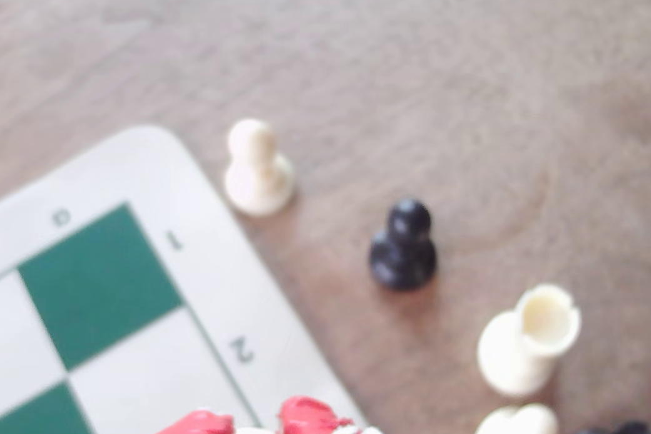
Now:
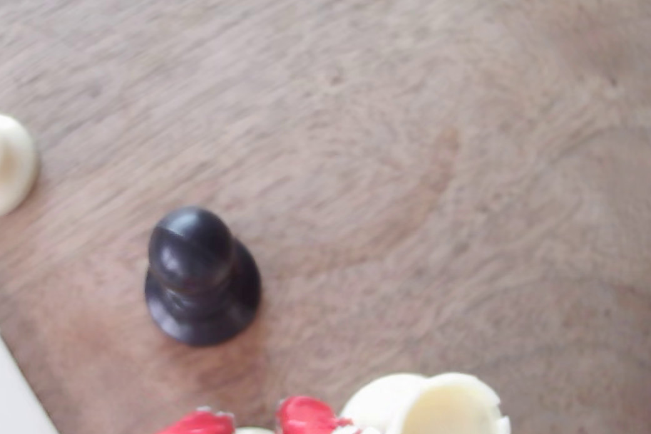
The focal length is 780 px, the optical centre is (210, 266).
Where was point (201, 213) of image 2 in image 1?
[415, 201]
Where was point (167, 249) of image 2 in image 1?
[398, 219]
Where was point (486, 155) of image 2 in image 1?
[565, 187]
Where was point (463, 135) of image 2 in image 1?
[551, 175]
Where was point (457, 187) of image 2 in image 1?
[548, 205]
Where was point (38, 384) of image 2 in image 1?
[299, 314]
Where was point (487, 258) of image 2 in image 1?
[567, 246]
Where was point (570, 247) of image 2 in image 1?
[617, 242]
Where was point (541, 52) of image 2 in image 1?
[598, 125]
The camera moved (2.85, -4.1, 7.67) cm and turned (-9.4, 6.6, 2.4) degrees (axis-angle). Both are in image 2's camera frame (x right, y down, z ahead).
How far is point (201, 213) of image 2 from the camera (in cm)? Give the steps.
Match in image 1: (415, 201)
Lens distortion: too large to triangulate
Estimated depth: about 10.3 cm
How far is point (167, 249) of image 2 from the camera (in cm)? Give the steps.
Match in image 1: (398, 219)
Lens distortion: small
Without the rotation = (398, 219) rotated by (9.4, -6.6, -2.4) degrees = (303, 84)
Parallax in y = 84 - 249 = -165 px
Pixels from centre = 84 - 266 = -182 px
Depth = (focal length * move down - pixels from centre * move ahead) / parallax = (780 * (-4.1) - (-182) * 7.67) / (-165) = (-3198 - (-1395.94)) / (-165) = -1802.06 / (-165) = 10.9 cm
